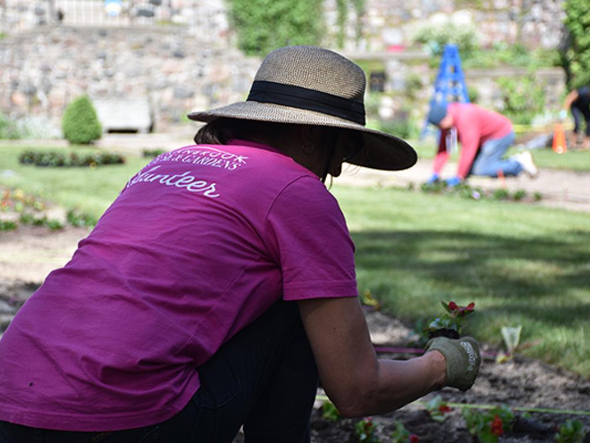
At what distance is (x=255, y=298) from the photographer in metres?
2.05

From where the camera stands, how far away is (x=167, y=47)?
22.9 m

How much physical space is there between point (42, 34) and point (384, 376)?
21.8 metres

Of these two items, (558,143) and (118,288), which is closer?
(118,288)

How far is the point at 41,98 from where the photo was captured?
72.6 feet

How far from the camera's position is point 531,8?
2945cm

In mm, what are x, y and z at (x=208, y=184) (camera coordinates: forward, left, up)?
(2021, 192, 81)

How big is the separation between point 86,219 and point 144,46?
15943mm

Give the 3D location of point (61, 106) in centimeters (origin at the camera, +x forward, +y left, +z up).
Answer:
(2218, 566, 278)

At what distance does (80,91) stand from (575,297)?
19.3 metres

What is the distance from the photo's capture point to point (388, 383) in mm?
2106

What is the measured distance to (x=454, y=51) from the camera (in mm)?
16339

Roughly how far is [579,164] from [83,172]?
22.8 feet

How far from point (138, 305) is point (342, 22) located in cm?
2875

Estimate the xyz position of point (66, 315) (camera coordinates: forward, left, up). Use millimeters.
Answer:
(1909, 476, -196)

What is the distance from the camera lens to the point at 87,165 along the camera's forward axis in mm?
13420

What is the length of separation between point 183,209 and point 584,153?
14.8 meters

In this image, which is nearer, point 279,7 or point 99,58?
point 99,58

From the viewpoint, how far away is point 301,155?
2244 millimetres

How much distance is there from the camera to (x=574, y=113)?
697 inches

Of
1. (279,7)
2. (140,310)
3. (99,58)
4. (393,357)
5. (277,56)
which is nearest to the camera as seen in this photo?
(140,310)

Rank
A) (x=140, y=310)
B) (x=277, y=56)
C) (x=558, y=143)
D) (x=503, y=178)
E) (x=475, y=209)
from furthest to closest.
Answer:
1. (x=558, y=143)
2. (x=503, y=178)
3. (x=475, y=209)
4. (x=277, y=56)
5. (x=140, y=310)

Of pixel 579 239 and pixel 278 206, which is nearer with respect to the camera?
pixel 278 206
